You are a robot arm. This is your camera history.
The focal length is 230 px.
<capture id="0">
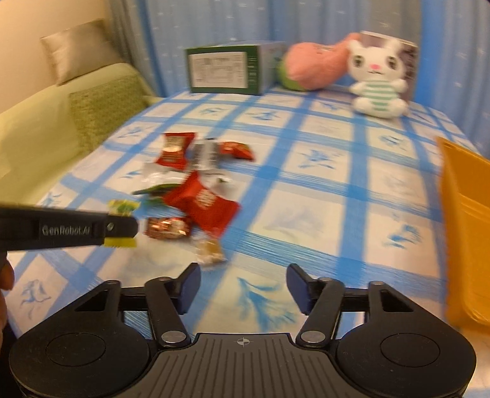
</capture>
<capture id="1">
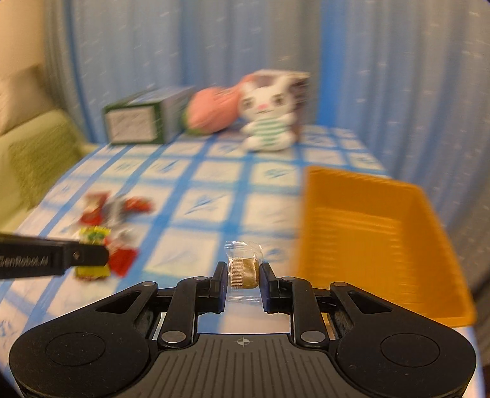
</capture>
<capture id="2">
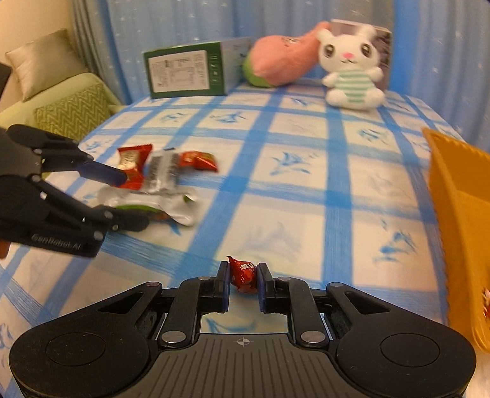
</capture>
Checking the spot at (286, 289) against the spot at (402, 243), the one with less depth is the spot at (286, 289).
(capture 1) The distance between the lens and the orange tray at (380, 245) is 12.7 inches.
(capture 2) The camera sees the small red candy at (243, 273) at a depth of 5.3 inches.
